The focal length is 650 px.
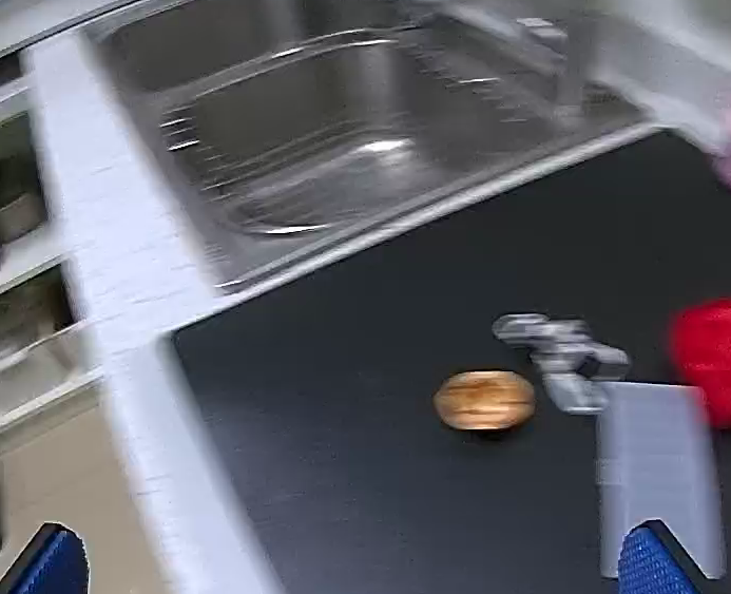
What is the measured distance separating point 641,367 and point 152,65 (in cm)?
90.1

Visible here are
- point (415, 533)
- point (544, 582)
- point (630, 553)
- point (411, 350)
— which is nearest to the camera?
point (630, 553)

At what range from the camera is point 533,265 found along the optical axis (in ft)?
1.326

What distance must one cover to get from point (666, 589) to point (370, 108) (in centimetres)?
71.0

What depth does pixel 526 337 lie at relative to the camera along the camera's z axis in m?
0.349

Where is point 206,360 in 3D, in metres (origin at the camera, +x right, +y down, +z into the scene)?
(-0.094, 0.037, 0.376)

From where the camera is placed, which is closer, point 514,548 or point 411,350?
point 514,548

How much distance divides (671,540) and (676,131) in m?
0.505

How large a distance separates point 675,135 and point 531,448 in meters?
0.346

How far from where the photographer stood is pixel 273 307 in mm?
401

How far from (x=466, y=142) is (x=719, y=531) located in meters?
0.474

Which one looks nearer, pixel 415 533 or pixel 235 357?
pixel 415 533

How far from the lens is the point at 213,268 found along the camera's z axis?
432 millimetres

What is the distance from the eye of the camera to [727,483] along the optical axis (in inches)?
11.01

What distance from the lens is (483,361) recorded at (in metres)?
0.353

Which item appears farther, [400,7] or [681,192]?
[400,7]

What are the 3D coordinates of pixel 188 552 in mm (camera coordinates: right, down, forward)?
(-86, 122, 288)

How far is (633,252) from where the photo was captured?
406 millimetres

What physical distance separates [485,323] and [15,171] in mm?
1204

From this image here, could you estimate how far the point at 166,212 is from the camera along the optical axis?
0.494 metres

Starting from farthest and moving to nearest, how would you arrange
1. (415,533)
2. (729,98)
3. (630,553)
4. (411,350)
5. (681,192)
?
(729,98) > (681,192) > (411,350) > (415,533) > (630,553)

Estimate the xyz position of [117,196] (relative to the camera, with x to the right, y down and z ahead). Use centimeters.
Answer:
(-21.0, -8.8, 52.1)

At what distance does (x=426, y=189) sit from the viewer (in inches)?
18.40
